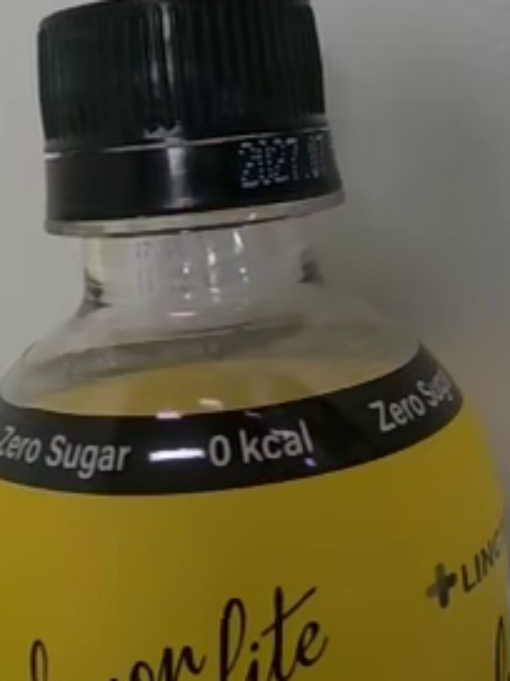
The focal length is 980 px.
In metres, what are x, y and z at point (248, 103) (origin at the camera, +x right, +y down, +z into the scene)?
(-0.001, -0.022, 0.092)

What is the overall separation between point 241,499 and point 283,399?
0.010 metres

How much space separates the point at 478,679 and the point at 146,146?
6.2 cm

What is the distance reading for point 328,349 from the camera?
3.88 inches

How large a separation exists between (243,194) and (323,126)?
0.014 m

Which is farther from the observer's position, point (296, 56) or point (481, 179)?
point (481, 179)

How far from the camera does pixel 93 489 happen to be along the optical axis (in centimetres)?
8.9

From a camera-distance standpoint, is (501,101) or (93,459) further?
(501,101)

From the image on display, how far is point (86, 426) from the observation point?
0.303 feet

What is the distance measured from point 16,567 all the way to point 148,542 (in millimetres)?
15

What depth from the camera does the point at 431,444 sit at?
0.318ft

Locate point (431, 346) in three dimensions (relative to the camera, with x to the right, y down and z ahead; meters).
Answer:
(0.024, 0.001, 0.133)

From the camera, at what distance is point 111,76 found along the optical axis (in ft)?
0.301

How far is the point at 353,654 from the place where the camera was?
0.298 feet

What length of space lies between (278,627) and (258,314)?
31 millimetres

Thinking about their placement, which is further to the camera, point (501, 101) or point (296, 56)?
point (501, 101)

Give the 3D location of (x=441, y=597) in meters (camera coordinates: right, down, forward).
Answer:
(0.018, 0.025, 0.095)

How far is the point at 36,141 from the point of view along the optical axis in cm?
14.8

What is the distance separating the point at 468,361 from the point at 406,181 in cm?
2.5

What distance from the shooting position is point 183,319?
0.099m

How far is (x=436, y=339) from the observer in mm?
133
